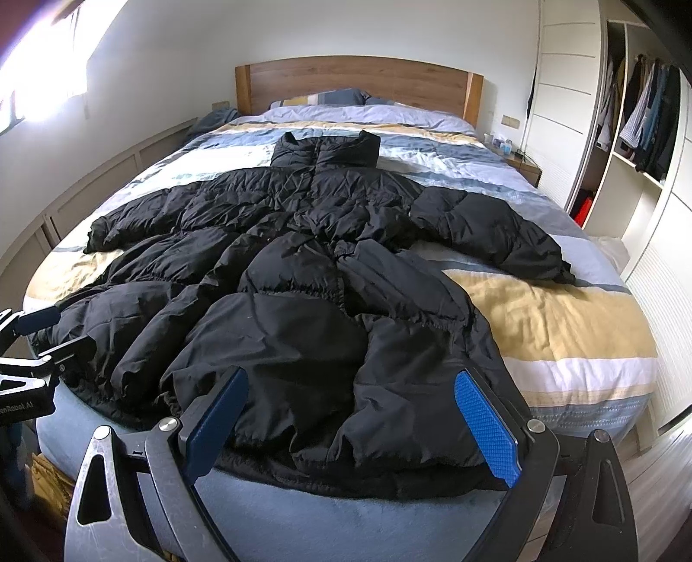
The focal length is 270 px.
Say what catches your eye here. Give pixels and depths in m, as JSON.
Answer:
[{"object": "puffy coat", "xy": [302, 311], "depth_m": 0.238}, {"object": "bed", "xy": [562, 328], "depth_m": 0.330}]

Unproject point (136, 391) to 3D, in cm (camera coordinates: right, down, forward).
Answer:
(-17.3, 7.8, 15.1)

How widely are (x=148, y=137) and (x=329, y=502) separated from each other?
2.156 meters

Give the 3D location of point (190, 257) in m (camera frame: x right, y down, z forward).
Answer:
(-0.218, -0.049, 0.311)

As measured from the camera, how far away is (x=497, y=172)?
846mm

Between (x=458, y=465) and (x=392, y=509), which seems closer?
(x=458, y=465)

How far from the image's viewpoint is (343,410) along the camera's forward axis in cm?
17.5

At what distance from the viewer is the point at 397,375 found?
0.201m

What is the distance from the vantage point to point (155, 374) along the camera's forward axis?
0.168 meters

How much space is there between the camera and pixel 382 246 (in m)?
0.356

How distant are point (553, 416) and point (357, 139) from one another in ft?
2.419

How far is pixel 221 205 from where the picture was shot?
44.7cm

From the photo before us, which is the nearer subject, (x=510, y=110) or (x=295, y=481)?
(x=295, y=481)

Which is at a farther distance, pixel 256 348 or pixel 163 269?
pixel 163 269

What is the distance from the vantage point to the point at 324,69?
1409 millimetres

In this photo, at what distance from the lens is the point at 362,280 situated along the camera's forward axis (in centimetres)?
31.3

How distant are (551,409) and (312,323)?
30.8 cm

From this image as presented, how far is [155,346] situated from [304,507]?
0.589 ft
